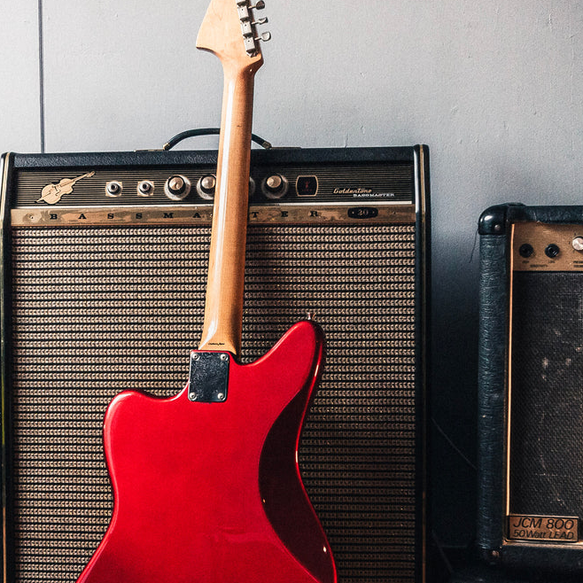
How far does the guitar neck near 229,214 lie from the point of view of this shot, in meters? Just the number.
1.521
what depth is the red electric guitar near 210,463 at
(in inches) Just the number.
55.9
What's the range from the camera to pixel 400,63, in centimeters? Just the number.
185.5
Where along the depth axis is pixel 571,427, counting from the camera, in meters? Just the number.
1.498
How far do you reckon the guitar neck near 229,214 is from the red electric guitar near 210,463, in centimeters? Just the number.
37.0
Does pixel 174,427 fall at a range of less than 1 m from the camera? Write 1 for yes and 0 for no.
0
